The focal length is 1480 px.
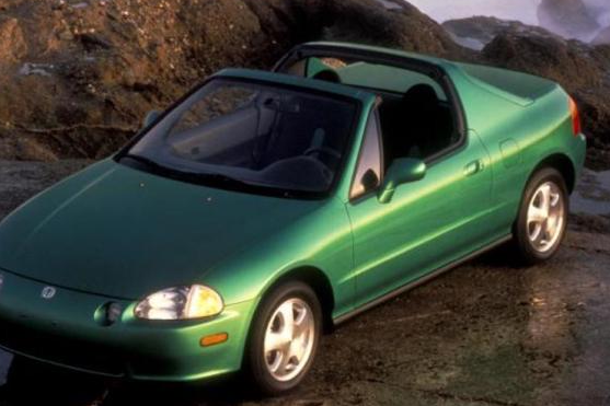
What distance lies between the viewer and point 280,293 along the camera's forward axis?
6.19 metres

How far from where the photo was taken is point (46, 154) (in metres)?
11.0

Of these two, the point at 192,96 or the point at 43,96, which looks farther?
the point at 43,96

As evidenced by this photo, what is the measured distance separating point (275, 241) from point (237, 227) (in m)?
0.20

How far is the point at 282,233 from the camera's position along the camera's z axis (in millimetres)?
6308

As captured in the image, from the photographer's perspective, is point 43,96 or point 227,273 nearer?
point 227,273

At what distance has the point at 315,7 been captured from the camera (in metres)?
15.5

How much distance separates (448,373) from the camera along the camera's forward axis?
672cm

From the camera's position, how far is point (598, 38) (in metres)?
23.5

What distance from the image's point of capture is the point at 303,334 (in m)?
6.41

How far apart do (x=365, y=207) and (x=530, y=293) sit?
156 centimetres

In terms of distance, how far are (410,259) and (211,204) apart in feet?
3.56

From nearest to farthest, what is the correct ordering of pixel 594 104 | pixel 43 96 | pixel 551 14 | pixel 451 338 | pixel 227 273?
pixel 227 273, pixel 451 338, pixel 43 96, pixel 594 104, pixel 551 14

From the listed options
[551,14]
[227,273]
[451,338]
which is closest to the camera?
[227,273]

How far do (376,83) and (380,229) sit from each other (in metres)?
1.49

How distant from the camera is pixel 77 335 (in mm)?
5901

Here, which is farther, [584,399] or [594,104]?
[594,104]

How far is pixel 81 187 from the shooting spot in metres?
6.92

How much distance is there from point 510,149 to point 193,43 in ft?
21.2

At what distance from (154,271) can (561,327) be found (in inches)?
94.0

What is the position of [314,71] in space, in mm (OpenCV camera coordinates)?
(54, -722, 8115)

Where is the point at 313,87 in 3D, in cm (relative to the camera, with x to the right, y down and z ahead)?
(4, -56, 716)

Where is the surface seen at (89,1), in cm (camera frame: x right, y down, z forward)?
(-192, -179, 1302)
